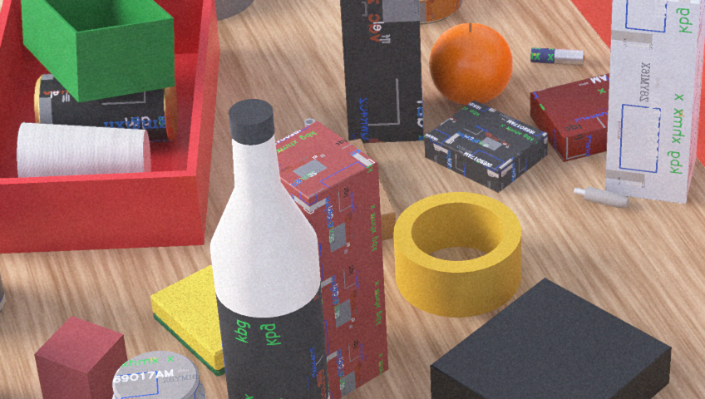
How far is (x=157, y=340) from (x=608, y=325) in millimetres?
364

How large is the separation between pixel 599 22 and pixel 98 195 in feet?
2.52

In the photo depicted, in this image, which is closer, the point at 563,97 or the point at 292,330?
the point at 292,330

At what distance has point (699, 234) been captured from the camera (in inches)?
65.78

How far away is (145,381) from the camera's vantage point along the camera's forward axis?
4.593 feet

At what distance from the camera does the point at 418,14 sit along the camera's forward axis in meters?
1.71

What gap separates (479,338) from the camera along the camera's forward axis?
4.999 ft

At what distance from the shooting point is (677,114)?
164.9cm

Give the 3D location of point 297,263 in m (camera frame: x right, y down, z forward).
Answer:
(-0.038, 0.044, 1.371)

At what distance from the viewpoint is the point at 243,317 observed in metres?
1.39

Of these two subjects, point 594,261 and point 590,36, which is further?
point 590,36

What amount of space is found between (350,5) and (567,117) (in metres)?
0.22

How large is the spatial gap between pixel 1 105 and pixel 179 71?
183 millimetres

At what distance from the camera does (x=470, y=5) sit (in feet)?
6.46

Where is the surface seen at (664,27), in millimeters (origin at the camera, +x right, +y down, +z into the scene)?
(253, -140, 1600)

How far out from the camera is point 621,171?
5.580 ft

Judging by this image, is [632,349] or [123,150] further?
[123,150]

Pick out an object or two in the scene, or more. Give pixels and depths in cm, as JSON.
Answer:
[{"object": "battery", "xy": [557, 56], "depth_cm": 187.2}, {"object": "bin", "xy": [101, 50], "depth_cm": 170.7}]
